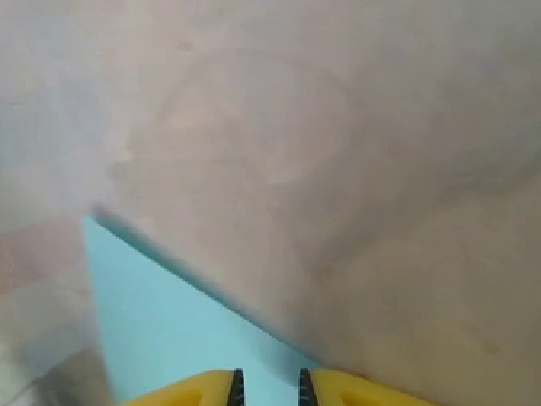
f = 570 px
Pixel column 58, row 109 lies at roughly 12.8 cm from the camera.
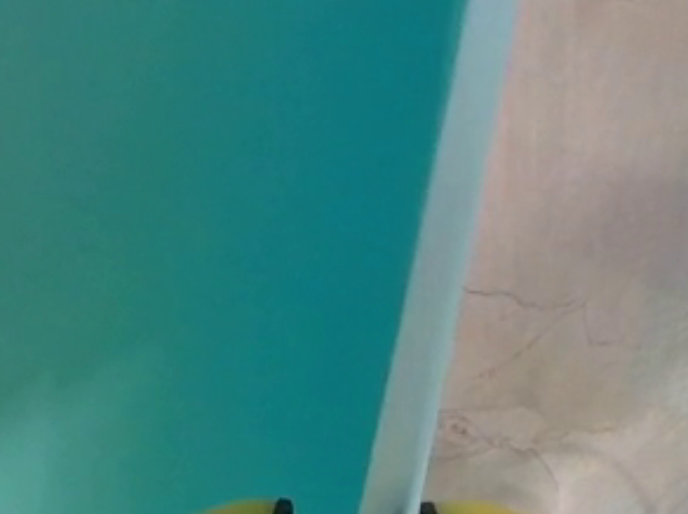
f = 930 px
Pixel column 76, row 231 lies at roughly 10.4 cm from the camera.
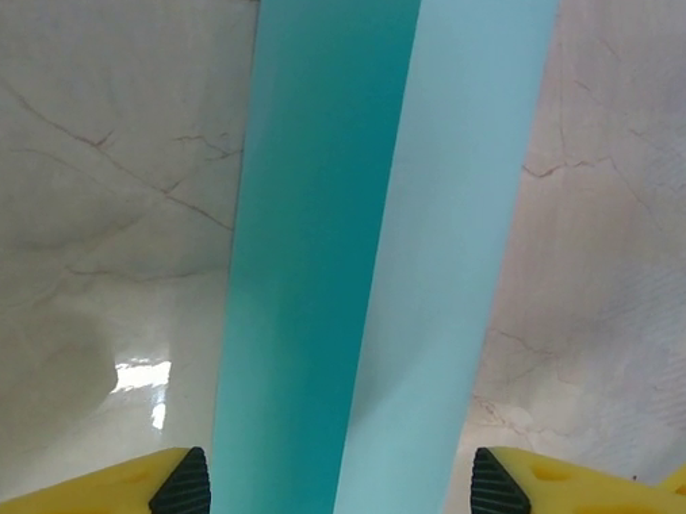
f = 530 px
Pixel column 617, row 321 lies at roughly 27.1 cm from the camera.
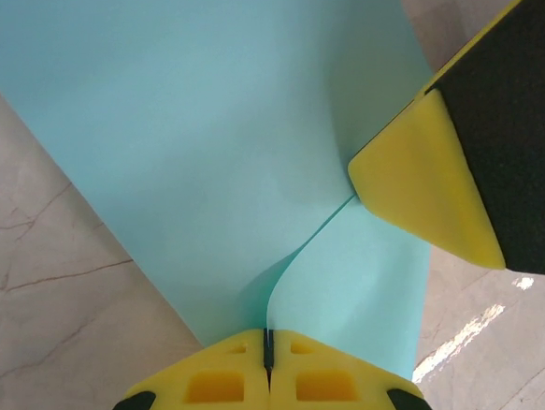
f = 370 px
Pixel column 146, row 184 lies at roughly 8.1 cm from the camera.
